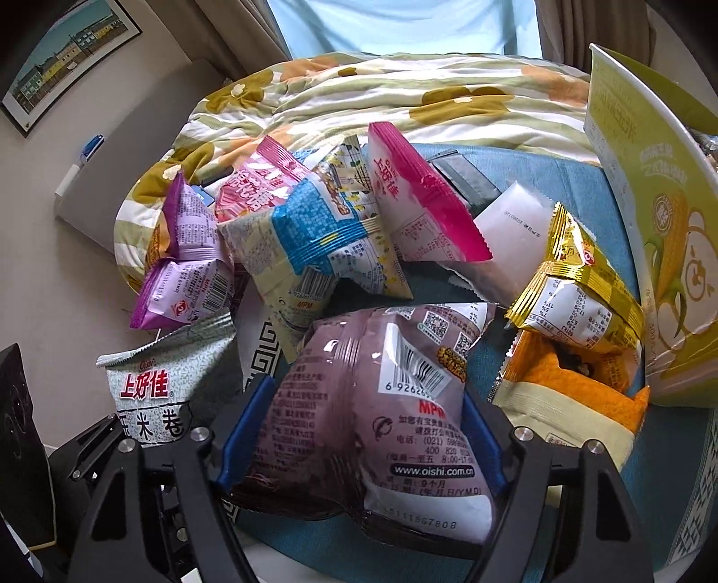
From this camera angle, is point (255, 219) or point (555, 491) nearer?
point (555, 491)

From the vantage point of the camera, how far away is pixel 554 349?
10.8 cm

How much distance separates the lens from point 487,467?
0.217ft

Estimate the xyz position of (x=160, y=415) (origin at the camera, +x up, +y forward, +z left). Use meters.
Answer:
(-0.049, 0.092, 0.089)

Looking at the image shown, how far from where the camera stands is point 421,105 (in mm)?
578

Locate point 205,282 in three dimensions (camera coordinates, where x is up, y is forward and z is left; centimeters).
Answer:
(1.6, 16.8, 10.6)

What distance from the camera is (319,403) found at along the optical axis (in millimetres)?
87

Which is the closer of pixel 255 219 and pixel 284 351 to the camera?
pixel 255 219

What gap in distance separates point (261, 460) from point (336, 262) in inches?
3.97

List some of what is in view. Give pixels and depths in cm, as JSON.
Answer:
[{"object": "pink-and-white bag", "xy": [417, 202], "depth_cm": 14.0}, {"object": "gold foil packet", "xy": [579, 292], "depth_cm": 9.9}, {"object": "dark purple bag", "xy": [372, 404], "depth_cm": 8.1}, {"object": "plain white sachet", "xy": [516, 229], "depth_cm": 14.5}, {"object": "purple foil chip bag", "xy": [188, 265], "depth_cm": 15.9}, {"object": "blue-and-cream packet", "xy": [309, 242], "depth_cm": 13.5}]

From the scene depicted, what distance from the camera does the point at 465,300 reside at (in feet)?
0.557

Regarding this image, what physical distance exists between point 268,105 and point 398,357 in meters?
1.113

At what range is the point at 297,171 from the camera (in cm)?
21.4

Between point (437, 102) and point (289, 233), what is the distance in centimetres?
66.6

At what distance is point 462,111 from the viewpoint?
19.01 inches

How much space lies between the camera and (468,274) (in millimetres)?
157

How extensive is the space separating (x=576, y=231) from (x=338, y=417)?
0.505 feet

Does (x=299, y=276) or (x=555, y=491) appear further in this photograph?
(x=299, y=276)
